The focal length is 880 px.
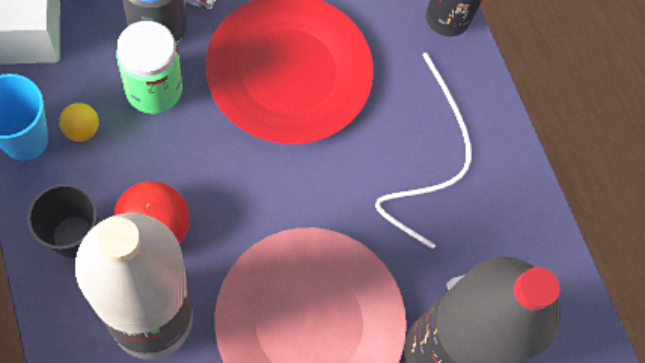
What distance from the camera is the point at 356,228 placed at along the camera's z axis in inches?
39.25

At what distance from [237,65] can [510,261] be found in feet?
1.473

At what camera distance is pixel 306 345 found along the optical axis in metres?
0.942

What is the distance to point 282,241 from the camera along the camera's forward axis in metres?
0.965

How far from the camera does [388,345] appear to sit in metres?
0.940

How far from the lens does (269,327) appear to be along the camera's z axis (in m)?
0.944

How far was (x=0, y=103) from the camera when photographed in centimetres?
95.1

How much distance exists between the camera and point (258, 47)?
1.058 m

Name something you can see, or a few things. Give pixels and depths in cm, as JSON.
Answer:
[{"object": "plate", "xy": [309, 323], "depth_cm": 95.1}]

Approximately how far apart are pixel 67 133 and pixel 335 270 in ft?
1.102

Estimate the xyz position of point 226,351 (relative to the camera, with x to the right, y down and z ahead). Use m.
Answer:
(-0.100, 0.178, 0.917)

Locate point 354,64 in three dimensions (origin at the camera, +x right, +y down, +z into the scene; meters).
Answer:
(0.039, -0.142, 1.055)

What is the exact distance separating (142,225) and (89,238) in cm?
4.8

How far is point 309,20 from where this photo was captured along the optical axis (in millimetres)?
1072
